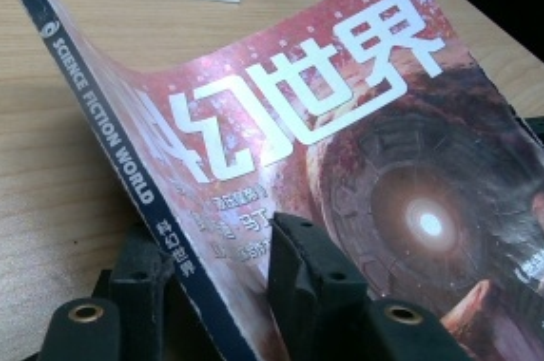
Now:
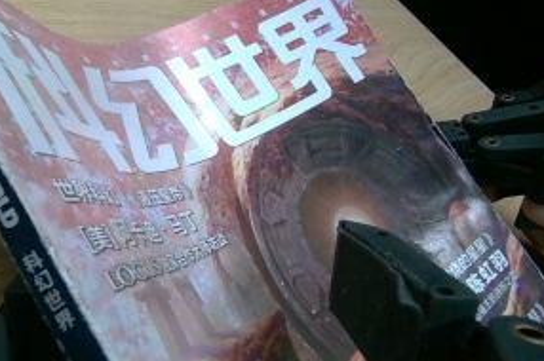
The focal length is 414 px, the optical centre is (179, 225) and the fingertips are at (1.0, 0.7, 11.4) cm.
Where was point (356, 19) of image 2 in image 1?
[435, 14]
